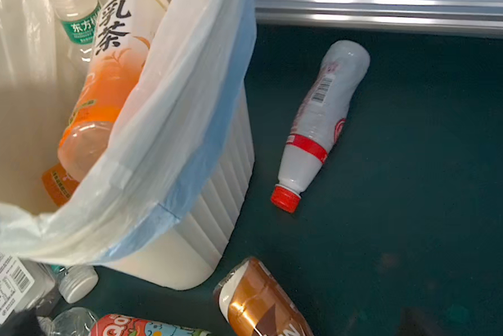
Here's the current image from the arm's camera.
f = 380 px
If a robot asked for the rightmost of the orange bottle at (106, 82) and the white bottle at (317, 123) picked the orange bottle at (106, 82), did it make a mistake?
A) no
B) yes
B) yes
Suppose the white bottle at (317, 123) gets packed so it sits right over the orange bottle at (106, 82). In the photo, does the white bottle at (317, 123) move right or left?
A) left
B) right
A) left
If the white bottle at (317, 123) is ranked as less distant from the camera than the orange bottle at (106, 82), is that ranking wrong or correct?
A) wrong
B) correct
A) wrong
